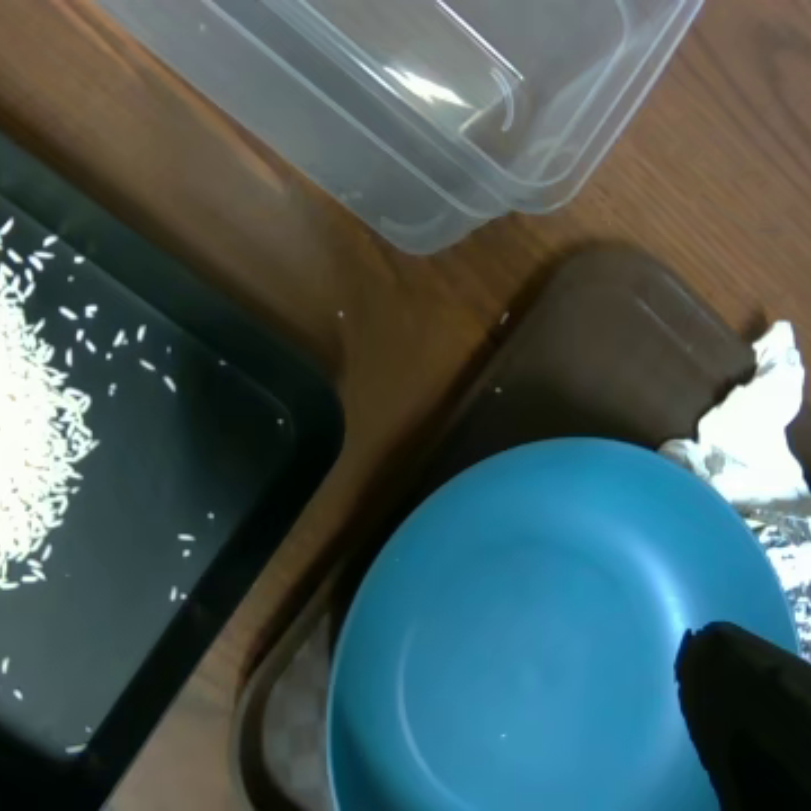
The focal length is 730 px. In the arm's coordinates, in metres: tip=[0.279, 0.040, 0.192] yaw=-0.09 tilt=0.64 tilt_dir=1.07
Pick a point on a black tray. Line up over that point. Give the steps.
Black tray: pixel (217, 453)
Going straight down, the gripper lands at: (183, 555)
Offset right in the picture ≈ 0.012 m
Offset up in the picture ≈ 0.039 m
Picture right, in the arm's axes = (cos(yaw), sin(yaw)) = (cos(-0.09), sin(-0.09)) = (0.996, -0.090)
Picture up, in the arm's axes = (-sin(yaw), cos(yaw)) = (0.090, 0.996)
Move = offset right * picture right + offset up * picture up = 0.012 * (0.996, -0.090) + 0.039 * (0.090, 0.996) = (0.015, 0.038) m
Goal = tip + move = (0.279, 0.040) + (0.015, 0.038) = (0.294, 0.078) m
Distance to move = sqrt(0.015^2 + 0.038^2) = 0.041 m
Lined up before moving (within 0.02 m)? 0.041 >= 0.02, so no
